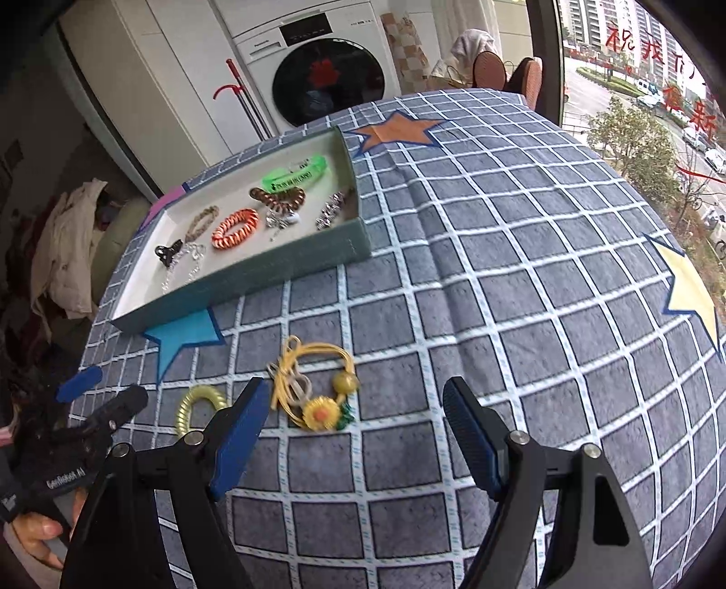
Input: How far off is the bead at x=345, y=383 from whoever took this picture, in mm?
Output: approximately 148 mm
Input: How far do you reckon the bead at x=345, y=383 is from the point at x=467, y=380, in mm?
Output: approximately 66 mm
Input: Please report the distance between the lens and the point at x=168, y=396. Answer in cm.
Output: approximately 18.6 cm
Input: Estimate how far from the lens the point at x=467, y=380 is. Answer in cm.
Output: approximately 13.6 cm
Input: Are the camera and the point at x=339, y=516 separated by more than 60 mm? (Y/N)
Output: Y
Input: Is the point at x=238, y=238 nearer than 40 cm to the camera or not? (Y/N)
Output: Y
